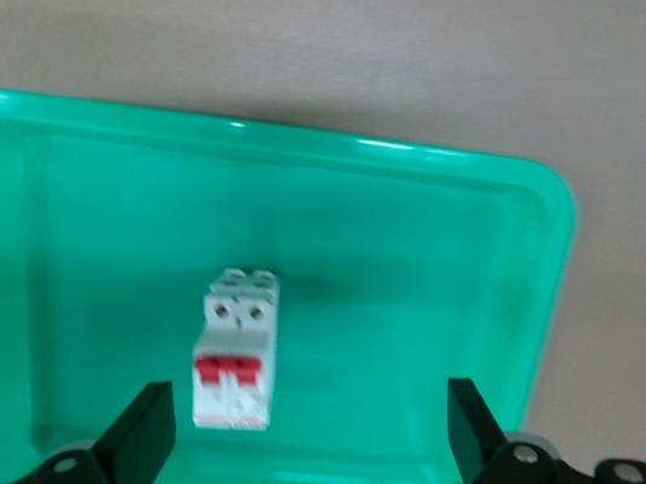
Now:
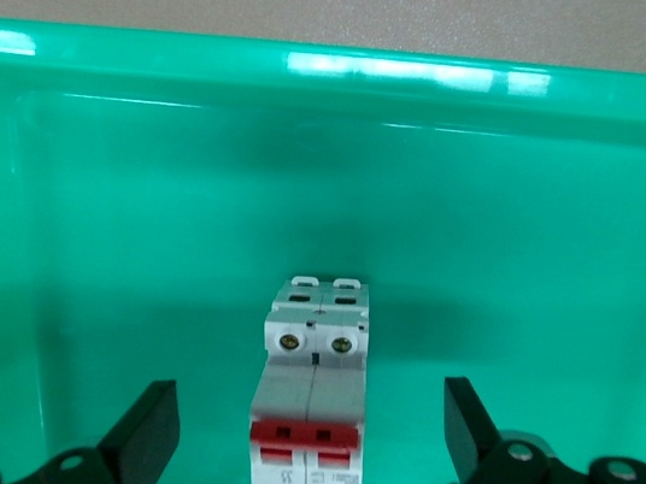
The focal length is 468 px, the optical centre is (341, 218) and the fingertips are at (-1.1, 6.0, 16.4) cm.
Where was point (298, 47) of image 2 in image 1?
[234, 120]
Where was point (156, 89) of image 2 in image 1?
[130, 139]
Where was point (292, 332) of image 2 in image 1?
[223, 305]
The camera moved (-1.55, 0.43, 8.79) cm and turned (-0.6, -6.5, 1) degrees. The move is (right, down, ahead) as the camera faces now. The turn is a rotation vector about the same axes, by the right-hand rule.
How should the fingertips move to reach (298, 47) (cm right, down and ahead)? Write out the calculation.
In image 1: (234, 120)
Lens distortion: small
Without the rotation = (234, 120) rotated by (0.6, 6.5, -1) degrees = (287, 118)
Shift in y = 118 - 47 = 71 px
Pixels from centre = 118 - 218 = -100 px
Depth = (focal length · move down - pixels from centre · move ahead) / shift = (468 · 0.43 - (-100) · 8.79) / 71 = (201.24 - (-879)) / 71 = 1080.24 / 71 = 15.2 cm
Right of the camera = (x - centre x) · depth / focal length = (298 - 341) · 15.2 / 468 = -1.4 cm
Down from the camera = (y - centre y) · depth / focal length = (47 - 218) · 15.2 / 468 = -5.6 cm
Offset = (right, down, depth) - fingertips = (-1.4, -5.6, 15.2) - (-1.1, 6.0, 16.4) = (-0.3, -11.6, -1.2) cm
Between the fingers? no
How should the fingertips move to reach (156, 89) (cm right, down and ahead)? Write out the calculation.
In image 1: (130, 139)
Lens distortion: small
Without the rotation = (130, 139) rotated by (0.6, 6.5, -1) degrees = (189, 141)
Shift in y = 141 - 89 = 52 px
Pixels from centre = 141 - 218 = -77 px
Depth = (focal length · move down - pixels from centre · move ahead) / shift = (468 · 0.43 - (-77) · 8.79) / 52 = (201.24 - (-676.83)) / 52 = 878.07 / 52 = 16.9 cm
Right of the camera = (x - centre x) · depth / focal length = (156 - 341) · 16.9 / 468 = -6.7 cm
Down from the camera = (y - centre y) · depth / focal length = (89 - 218) · 16.9 / 468 = -4.7 cm
Offset = (right, down, depth) - fingertips = (-6.7, -4.7, 16.9) - (-1.1, 6.0, 16.4) = (-5.6, -10.7, 0.5) cm
Between the fingers? no
